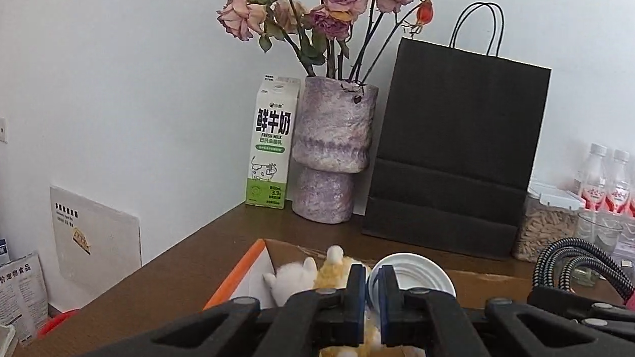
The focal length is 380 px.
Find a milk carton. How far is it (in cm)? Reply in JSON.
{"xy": [276, 102], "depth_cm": 62.8}
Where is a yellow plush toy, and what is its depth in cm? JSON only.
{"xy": [335, 270], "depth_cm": 26.8}
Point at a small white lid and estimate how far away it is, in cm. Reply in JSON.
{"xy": [550, 195], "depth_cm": 58.1}
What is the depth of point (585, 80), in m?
0.636
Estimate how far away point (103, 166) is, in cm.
81.8
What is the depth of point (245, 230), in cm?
55.1
